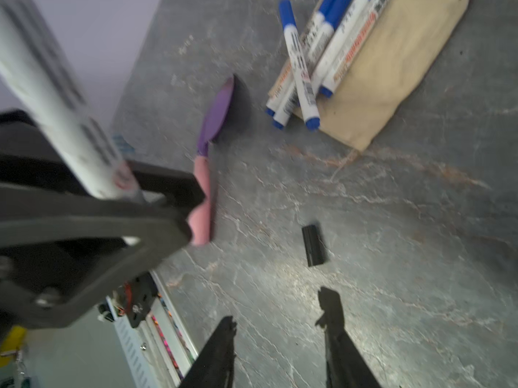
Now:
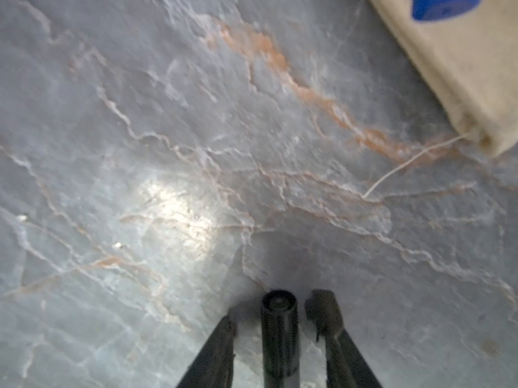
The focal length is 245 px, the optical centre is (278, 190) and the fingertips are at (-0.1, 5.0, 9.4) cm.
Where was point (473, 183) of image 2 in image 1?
[371, 163]
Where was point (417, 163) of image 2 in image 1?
[347, 164]
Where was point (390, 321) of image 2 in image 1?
[359, 232]
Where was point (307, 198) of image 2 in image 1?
[313, 188]
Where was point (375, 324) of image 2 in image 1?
[353, 235]
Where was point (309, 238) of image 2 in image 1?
[317, 203]
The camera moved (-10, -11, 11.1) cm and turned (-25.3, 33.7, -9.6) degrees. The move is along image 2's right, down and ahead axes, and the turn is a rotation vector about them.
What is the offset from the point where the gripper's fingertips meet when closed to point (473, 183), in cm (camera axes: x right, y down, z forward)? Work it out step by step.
Same point in image 1: (371, 163)
Lens distortion: small
Without the rotation = (371, 163) rotated by (25.3, -33.7, 9.6) degrees = (236, 47)
Shift in x = 236 - 473 = -237 px
Pixels from centre = 236 - 278 = -42 px
Depth = (focal length * move right - pixels from centre * move ahead) / shift = (245 * (-10) - (-42) * 11.1) / (-237) = (-2450 - (-466.2)) / (-237) = -1983.8 / (-237) = 8.4 cm
Right of the camera = (x - centre x) * depth / focal length = (473 - 278) * 8.4 / 245 = 6.7 cm
Down from the camera = (y - centre y) * depth / focal length = (183 - 190) * 8.4 / 245 = -0.2 cm
Offset = (right, down, depth) - fingertips = (6.7, -0.2, 8.4) - (-0.1, 5.0, 9.4) = (6.8, -5.2, -1.0) cm
Would closing now pinch that exact spot? no
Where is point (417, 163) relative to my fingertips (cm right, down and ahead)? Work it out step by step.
Same point in image 1: (347, 164)
Lens distortion: small
Without the rotation = (347, 164) rotated by (25.3, -33.7, 9.6) degrees = (211, 39)
Shift in x = 211 - 417 = -206 px
Pixels from centre = 211 - 278 = -67 px
Depth = (focal length * move right - pixels from centre * move ahead) / shift = (245 * (-10) - (-67) * 11.1) / (-206) = (-2450 - (-743.7)) / (-206) = -1706.3 / (-206) = 8.3 cm
Right of the camera = (x - centre x) * depth / focal length = (417 - 278) * 8.3 / 245 = 4.7 cm
Down from the camera = (y - centre y) * depth / focal length = (163 - 190) * 8.3 / 245 = -0.9 cm
Offset = (right, down, depth) - fingertips = (4.7, -0.9, 8.3) - (-0.1, 5.0, 9.4) = (4.8, -5.9, -1.1) cm
Would closing now pinch that exact spot? no
